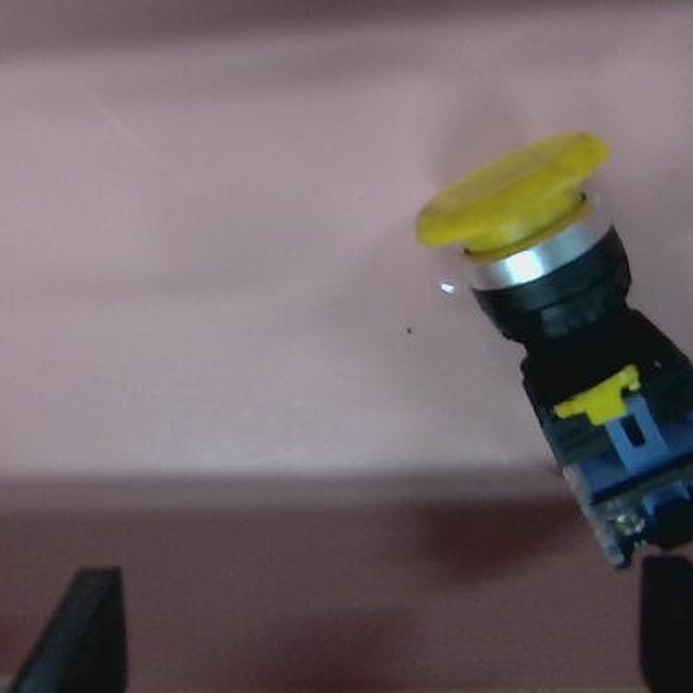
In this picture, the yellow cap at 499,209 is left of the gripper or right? right
